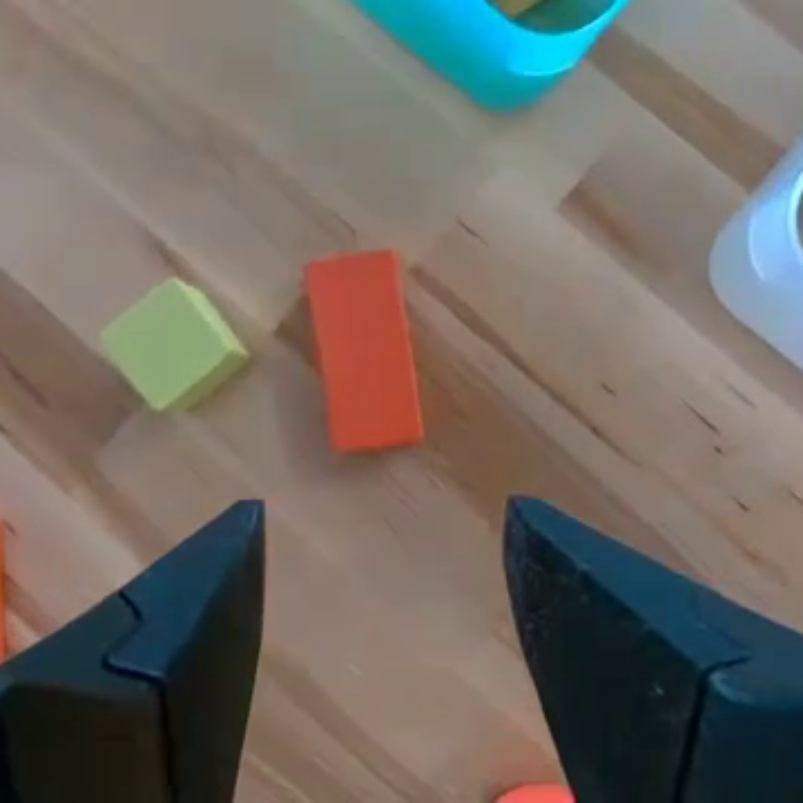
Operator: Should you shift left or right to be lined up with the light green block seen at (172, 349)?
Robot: left
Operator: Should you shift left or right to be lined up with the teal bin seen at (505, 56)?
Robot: right
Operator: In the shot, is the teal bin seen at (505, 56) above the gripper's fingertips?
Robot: yes
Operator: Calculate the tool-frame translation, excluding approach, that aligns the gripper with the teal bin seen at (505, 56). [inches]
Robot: right: 1.4 inches, then up: 2.9 inches
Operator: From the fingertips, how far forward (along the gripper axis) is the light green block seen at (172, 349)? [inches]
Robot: ~4.4 inches
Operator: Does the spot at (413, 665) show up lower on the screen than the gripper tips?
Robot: yes
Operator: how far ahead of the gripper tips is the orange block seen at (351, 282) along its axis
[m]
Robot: ~0.130 metres
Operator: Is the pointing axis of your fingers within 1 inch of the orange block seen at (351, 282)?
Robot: yes
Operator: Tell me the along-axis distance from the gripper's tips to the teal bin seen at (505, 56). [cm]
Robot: ~10.8 centimetres
